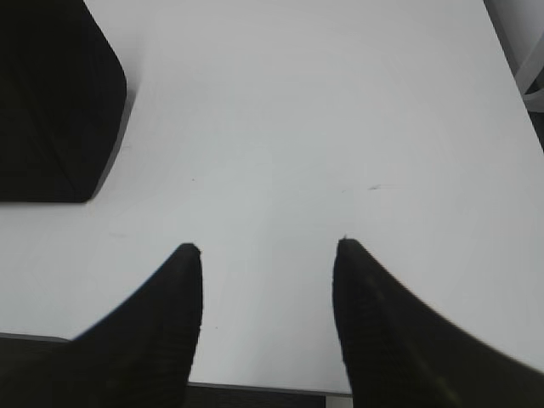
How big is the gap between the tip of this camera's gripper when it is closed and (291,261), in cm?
24.5

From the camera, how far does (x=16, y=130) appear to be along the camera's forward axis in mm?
308

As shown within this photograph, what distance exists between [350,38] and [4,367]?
0.482 m

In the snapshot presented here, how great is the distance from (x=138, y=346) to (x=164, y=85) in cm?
44.7

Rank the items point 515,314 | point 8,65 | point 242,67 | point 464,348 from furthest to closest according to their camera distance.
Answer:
1. point 242,67
2. point 515,314
3. point 8,65
4. point 464,348

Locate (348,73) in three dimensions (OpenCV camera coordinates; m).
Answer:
(0.086, -0.134, 0.488)

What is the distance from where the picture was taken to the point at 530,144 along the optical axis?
42.8cm

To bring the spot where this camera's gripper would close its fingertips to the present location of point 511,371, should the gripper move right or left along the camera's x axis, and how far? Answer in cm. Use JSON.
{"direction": "right", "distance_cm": 3.7}

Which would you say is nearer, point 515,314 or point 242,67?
point 515,314

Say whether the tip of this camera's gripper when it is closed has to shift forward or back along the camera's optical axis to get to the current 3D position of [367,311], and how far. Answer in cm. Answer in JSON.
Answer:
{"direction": "back", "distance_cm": 3.2}

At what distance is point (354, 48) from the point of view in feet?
1.674

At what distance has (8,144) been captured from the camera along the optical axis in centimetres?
31.9

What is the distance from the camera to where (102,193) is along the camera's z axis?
40.3 cm

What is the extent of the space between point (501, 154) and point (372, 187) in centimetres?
13.9

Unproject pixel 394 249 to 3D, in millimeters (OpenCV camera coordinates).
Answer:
(106, 54, 368)

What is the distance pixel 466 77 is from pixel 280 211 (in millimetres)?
276

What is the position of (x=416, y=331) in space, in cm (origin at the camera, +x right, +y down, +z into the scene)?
(2.5, 2.6, 7.5)

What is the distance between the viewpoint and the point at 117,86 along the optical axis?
418mm

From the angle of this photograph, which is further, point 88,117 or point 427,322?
point 88,117

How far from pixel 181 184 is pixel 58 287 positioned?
137 mm

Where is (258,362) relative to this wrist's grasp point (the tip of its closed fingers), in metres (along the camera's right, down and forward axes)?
(-0.010, 0.107, 0.198)

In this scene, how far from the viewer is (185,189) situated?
1.328 ft

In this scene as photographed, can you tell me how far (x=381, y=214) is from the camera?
0.386m

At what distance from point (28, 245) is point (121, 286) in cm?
9.8

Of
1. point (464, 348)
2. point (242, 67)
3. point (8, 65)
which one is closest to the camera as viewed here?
point (464, 348)

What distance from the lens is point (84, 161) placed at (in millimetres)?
366
